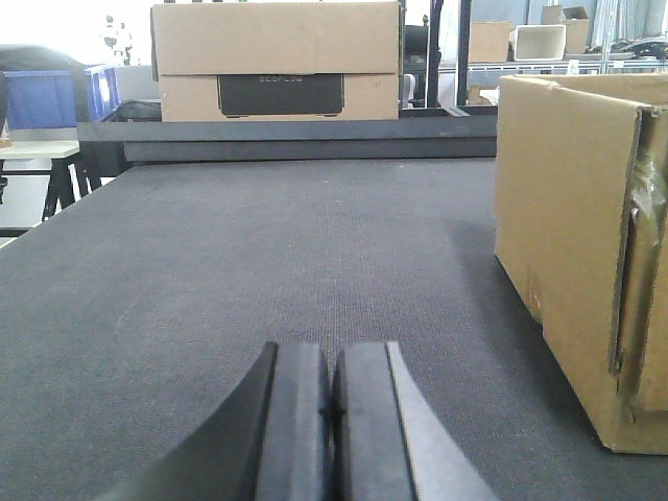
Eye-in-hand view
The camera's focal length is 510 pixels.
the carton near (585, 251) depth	31.5 centimeters
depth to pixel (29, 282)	54.6 centimeters
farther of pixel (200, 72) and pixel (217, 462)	Pixel (200, 72)
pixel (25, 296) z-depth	51.5 centimeters
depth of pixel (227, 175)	95.0 centimeters
